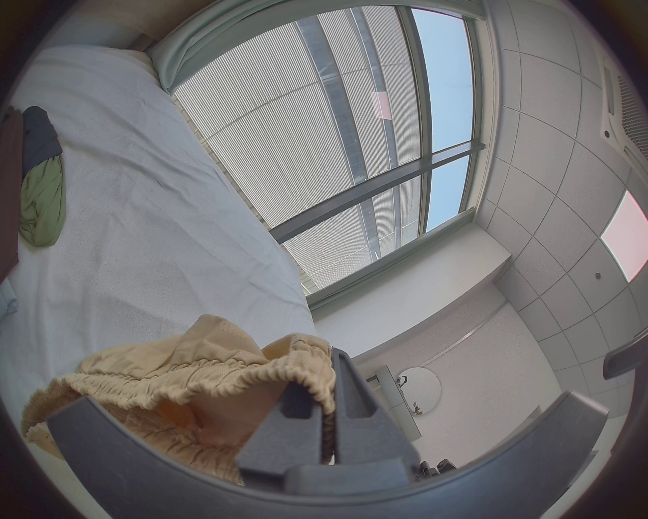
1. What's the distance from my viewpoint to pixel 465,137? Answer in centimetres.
Roughly 140.4 cm
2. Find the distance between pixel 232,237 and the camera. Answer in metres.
Roughly 0.720 m
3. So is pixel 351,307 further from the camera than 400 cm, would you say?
No
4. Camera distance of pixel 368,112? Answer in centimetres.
Roughly 102.6 cm
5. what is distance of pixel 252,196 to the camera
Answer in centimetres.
Roughly 121.8 cm
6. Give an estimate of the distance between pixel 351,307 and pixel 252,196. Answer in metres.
Roughly 1.625 m
